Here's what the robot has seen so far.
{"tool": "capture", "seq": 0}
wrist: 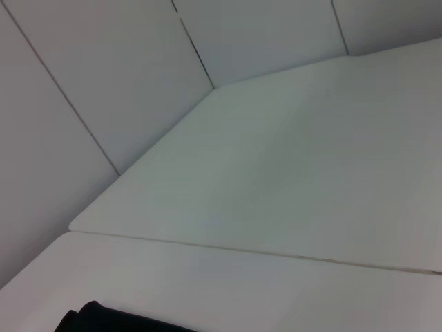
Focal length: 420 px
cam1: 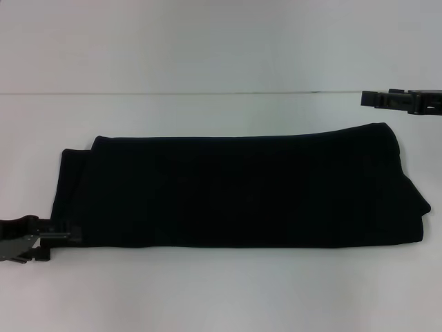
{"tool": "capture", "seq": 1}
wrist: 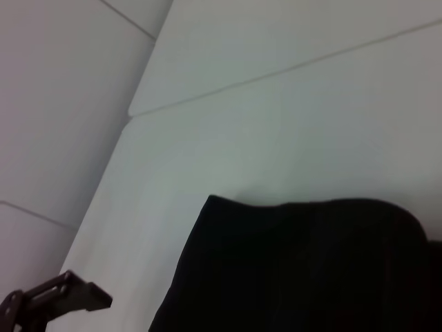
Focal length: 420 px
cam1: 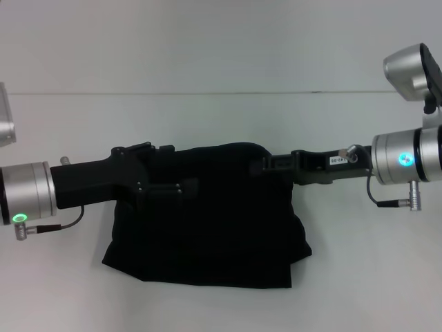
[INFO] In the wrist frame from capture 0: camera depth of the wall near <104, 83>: 0.961 m
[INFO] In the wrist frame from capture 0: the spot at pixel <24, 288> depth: 0.724 m
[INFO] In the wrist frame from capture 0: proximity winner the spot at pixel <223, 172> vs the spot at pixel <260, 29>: the spot at pixel <223, 172>
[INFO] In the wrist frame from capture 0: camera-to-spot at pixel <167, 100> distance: 1.094 m
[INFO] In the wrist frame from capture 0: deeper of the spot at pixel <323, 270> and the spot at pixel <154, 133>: the spot at pixel <154, 133>
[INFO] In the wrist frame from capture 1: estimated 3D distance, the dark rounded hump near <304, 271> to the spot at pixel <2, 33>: 0.645 m
